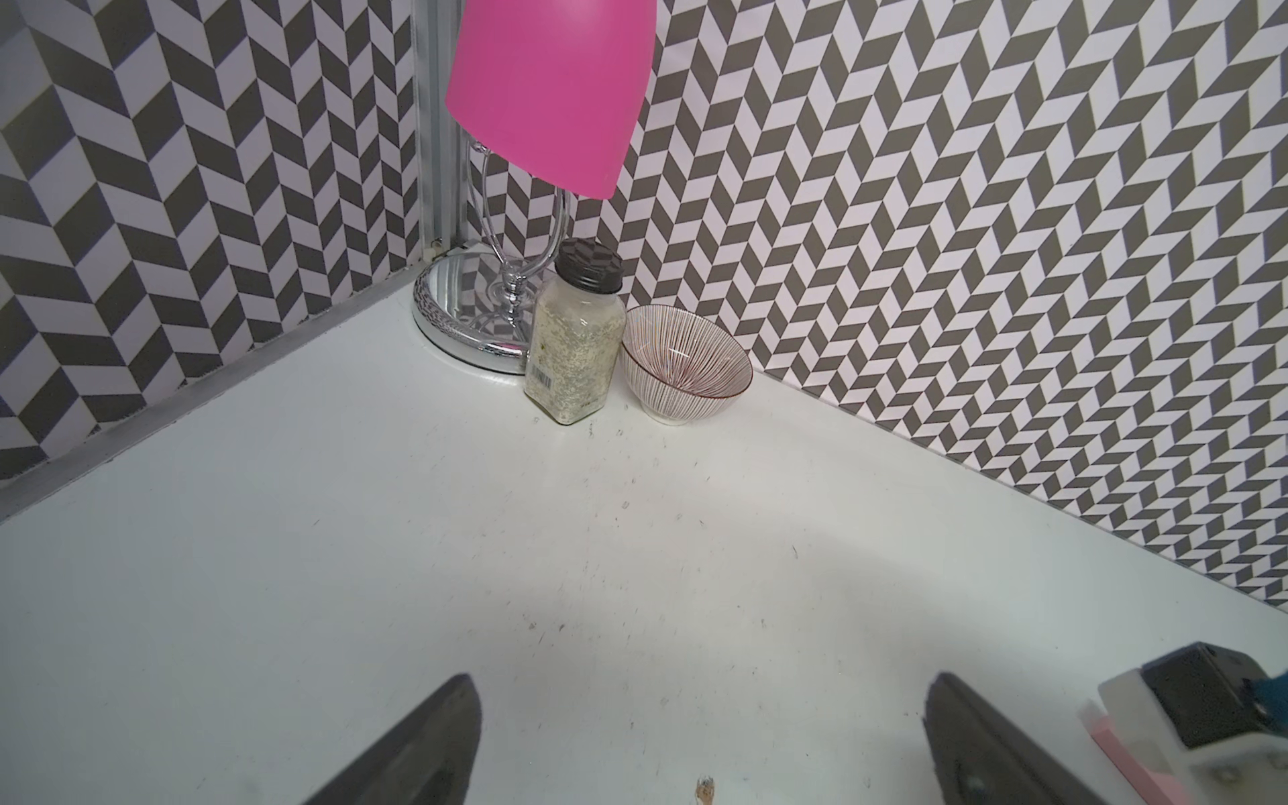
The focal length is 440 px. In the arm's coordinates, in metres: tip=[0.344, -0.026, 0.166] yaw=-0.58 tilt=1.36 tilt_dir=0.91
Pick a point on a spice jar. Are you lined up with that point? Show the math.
Spice jar: at (579, 316)
Going straight down, the gripper lands: below the image
Error right in the image ≈ -0.054 m
Error up in the image ≈ 0.228 m
Image right, in the arm's axes = (cos(yaw), sin(yaw)) = (cos(-0.58), sin(-0.58)) = (0.836, -0.548)
Image up, in the arm's axes = (-sin(yaw), cos(yaw)) = (0.548, 0.836)
Move = error right × image right + error up × image up = -0.054 × (0.836, -0.548) + 0.228 × (0.548, 0.836) = (0.080, 0.220) m
Goal = tip + move = (0.344, -0.026) + (0.080, 0.220) = (0.424, 0.194) m
Length of the move = √(0.080² + 0.220²) = 0.234 m
Lined up (within 0.02 m)? 0.234 ≥ 0.02, so no
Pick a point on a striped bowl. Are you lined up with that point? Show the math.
Striped bowl: at (686, 364)
Going straight down, the gripper lands: below the image
Error right in the image ≈ 0.040 m
Error up in the image ≈ 0.318 m
Image right, in the arm's axes = (cos(yaw), sin(yaw)) = (cos(-0.58), sin(-0.58)) = (0.836, -0.548)
Image up, in the arm's axes = (-sin(yaw), cos(yaw)) = (0.548, 0.836)
Move = error right × image right + error up × image up = 0.040 × (0.836, -0.548) + 0.318 × (0.548, 0.836) = (0.208, 0.244) m
Goal = tip + move = (0.344, -0.026) + (0.208, 0.244) = (0.552, 0.218) m
Length of the move = √(0.208² + 0.244²) = 0.321 m
Lined up (within 0.02 m)? 0.321 ≥ 0.02, so no
